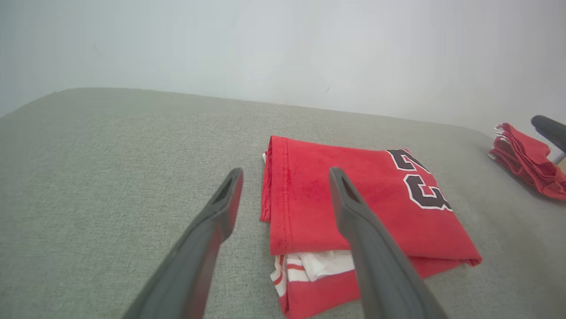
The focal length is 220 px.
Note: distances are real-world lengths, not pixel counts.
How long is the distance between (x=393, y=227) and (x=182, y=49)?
0.575 m

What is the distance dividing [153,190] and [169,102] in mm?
215

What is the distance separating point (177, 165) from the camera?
0.824ft

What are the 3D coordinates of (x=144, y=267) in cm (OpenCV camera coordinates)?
(-11.2, 8.0, 17.0)

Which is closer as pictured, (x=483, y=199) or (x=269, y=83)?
(x=483, y=199)

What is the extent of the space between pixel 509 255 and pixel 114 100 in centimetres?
60.5

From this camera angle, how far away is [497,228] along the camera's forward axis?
0.269 metres

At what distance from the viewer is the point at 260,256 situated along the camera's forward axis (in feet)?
0.631

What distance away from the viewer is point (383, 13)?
507 mm

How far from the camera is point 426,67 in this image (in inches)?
23.57

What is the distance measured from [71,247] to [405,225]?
29.6 centimetres

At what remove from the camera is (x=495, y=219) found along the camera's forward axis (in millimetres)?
281

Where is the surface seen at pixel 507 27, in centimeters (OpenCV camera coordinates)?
(62.3, -39.5, 55.0)

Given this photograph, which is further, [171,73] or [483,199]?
[171,73]

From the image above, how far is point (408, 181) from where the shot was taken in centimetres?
23.4

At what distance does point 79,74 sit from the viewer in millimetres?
508

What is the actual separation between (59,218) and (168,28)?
474 mm

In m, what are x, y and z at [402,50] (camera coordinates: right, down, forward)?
(0.319, -0.319, 0.564)

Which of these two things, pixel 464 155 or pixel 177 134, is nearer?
pixel 177 134

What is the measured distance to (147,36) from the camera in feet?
1.585

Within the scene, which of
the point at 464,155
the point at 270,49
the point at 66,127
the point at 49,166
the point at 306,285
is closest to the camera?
the point at 306,285

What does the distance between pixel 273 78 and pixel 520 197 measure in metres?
0.561

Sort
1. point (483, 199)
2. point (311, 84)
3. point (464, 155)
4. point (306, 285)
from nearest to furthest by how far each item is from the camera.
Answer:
point (306, 285), point (483, 199), point (464, 155), point (311, 84)
